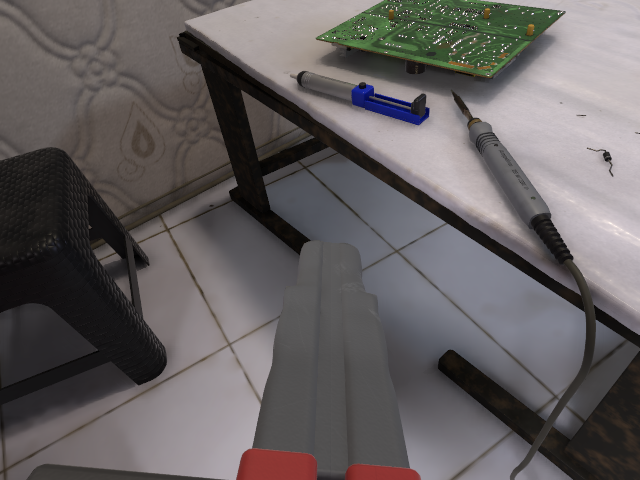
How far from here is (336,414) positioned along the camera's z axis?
85mm

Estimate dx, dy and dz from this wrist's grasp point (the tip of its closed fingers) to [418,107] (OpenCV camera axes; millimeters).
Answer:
(97, -143, 276)

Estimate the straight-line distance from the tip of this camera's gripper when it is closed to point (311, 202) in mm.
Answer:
937

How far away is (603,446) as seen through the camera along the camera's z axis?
540 mm

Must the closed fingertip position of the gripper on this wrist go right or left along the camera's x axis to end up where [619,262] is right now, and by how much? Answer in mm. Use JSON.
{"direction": "right", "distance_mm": 205}

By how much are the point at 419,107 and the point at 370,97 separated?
66mm

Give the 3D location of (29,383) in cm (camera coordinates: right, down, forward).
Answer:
(-46.1, 22.8, 69.3)

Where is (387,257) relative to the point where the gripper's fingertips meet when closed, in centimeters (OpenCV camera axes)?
(14.2, 2.9, 77.3)

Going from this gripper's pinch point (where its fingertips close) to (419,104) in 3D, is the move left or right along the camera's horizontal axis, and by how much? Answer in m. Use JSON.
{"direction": "right", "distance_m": 0.097}

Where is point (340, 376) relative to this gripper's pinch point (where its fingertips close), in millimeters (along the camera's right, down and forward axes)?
(1, 21, -73)

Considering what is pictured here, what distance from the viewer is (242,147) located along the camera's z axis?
0.93 meters

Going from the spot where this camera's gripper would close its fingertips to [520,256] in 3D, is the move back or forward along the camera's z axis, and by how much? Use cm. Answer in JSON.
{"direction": "forward", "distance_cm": 19.1}

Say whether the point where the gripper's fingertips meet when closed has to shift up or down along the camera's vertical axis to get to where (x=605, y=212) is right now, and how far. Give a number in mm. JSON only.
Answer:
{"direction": "up", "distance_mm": 30}

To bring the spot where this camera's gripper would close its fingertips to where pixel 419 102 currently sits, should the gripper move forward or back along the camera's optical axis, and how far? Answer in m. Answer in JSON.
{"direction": "forward", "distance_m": 0.273}

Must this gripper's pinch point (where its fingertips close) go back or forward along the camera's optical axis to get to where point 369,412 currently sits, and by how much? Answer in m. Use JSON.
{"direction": "back", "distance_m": 0.083}

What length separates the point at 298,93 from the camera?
0.54m

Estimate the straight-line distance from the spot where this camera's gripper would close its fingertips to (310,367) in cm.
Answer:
7.5

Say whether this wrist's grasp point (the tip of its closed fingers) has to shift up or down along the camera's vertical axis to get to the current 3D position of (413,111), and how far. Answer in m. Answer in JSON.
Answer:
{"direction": "up", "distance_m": 0.141}
